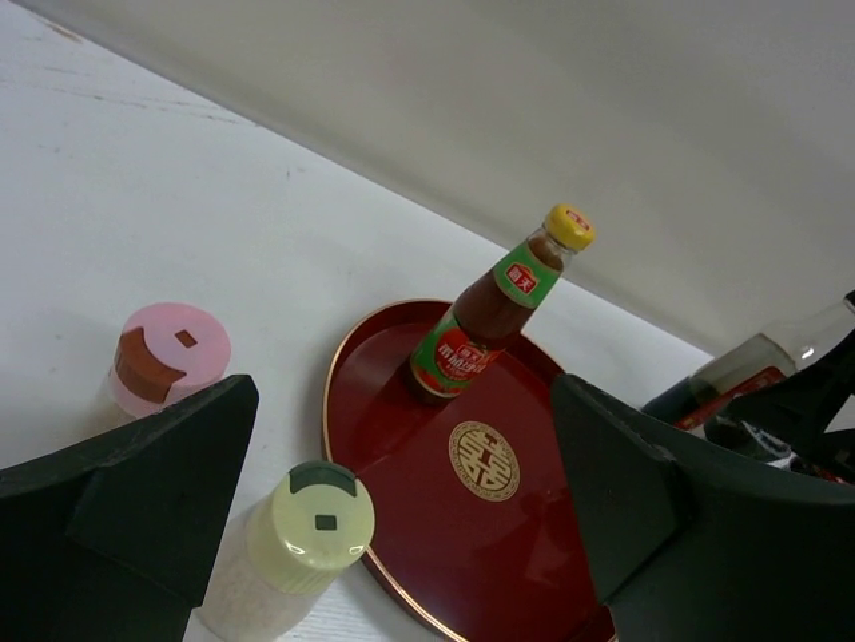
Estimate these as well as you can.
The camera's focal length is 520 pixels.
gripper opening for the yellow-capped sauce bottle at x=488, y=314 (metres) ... 0.05
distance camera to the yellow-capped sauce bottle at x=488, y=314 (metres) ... 0.36
